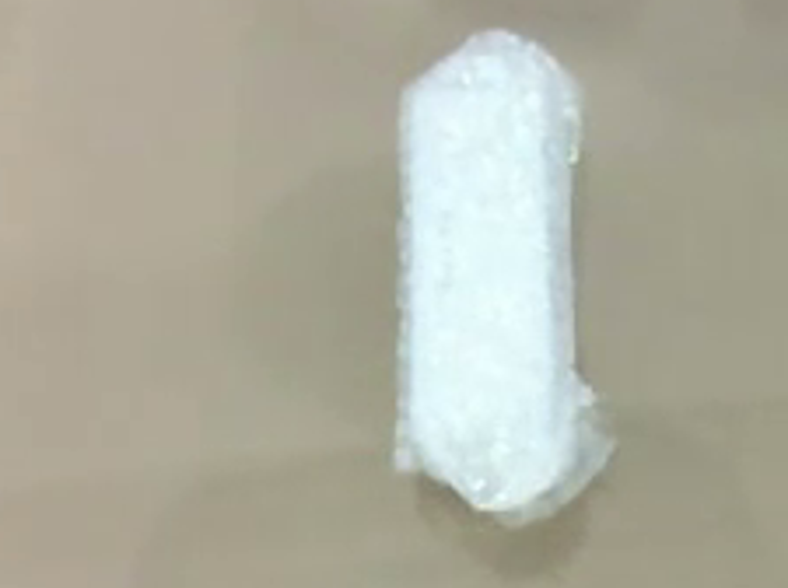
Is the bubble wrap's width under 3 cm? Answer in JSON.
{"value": false}

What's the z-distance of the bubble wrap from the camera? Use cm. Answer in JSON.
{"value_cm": 41.4}

